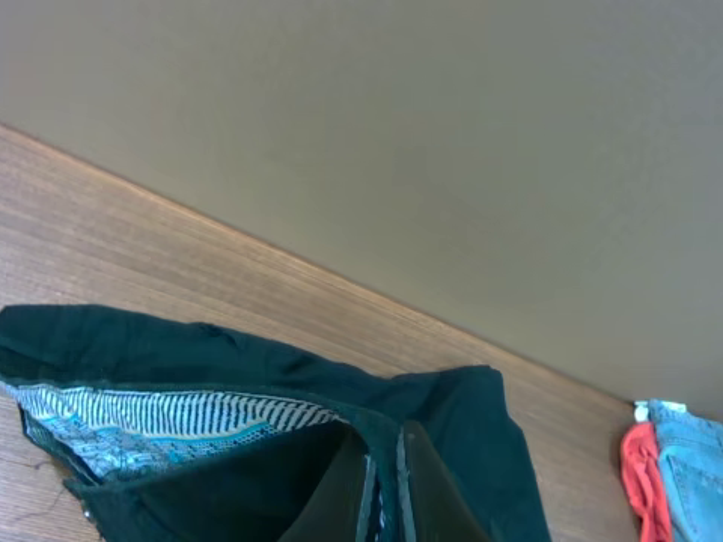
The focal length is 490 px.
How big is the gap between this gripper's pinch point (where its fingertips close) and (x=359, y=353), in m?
0.441

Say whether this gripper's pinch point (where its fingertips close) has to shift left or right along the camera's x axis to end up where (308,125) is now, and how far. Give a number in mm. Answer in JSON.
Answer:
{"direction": "left", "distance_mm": 53}

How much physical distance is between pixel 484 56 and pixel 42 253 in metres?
0.406

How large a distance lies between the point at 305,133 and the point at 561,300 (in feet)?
1.155

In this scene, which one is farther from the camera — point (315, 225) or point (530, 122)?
point (315, 225)

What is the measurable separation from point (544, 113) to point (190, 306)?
1.192 ft

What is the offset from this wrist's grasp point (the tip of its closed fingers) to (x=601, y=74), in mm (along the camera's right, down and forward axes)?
(183, -188, 274)

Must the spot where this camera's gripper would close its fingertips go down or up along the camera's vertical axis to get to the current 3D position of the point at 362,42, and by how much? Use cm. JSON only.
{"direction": "up", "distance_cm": 21.5}

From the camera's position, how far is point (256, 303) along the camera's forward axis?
51.0 centimetres

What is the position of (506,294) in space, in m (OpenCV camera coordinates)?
(0.174, 0.028, 0.575)

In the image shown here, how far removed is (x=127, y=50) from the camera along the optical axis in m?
0.423

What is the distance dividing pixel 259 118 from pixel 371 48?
4.87 inches

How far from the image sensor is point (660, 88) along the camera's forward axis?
1.210 ft

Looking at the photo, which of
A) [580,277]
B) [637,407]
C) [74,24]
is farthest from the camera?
[637,407]

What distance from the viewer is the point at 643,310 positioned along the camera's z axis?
0.563m

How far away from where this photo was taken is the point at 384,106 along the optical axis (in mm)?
423

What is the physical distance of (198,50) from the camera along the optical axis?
0.413m

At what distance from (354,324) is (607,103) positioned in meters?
0.333

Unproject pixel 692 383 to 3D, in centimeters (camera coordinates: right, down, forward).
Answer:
(46.8, 15.9, 65.7)

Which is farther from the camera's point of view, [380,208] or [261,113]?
[380,208]

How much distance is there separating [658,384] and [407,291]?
403 millimetres

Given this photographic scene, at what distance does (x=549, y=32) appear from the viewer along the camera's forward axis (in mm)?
355

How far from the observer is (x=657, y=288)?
53.2cm

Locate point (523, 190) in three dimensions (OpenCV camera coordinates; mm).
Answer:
(157, -78, 464)

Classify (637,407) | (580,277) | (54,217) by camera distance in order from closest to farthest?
(54,217)
(580,277)
(637,407)

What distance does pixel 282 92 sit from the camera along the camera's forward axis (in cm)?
42.9

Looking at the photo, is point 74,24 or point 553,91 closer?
point 553,91
